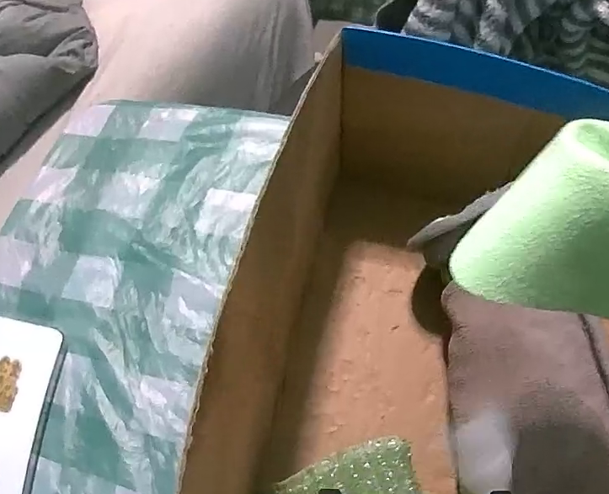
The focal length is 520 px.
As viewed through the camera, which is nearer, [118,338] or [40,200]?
[118,338]

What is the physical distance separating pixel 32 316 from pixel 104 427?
0.09 m

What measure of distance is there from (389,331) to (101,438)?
0.534 feet

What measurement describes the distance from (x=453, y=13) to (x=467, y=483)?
1.179 ft

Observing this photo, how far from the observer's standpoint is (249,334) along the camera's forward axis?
0.18 m

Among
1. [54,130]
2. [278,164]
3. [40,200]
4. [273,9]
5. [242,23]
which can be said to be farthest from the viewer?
[273,9]

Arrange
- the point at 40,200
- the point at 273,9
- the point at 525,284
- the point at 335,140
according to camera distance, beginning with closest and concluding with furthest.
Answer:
the point at 525,284
the point at 335,140
the point at 40,200
the point at 273,9

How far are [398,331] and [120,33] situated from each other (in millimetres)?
802

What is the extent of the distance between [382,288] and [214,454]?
145mm

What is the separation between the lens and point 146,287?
28.6 cm

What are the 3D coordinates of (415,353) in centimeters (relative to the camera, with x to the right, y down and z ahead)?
(5.6, 5.4, 25.4)

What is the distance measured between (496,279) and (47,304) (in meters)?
0.26

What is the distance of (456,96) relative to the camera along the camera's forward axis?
0.23 metres

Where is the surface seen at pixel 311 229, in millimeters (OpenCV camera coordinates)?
(3, -9, 256)

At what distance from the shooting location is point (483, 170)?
0.27 metres

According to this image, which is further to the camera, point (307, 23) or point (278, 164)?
point (307, 23)

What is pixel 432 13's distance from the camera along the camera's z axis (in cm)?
39.0

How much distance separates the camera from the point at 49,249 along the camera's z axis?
0.997ft

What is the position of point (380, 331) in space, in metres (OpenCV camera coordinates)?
(0.039, 0.044, 0.261)

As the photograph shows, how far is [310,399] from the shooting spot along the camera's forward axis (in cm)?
24.6

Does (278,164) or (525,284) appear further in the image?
(278,164)

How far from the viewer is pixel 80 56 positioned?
73.4 centimetres

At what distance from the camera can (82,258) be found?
0.979ft
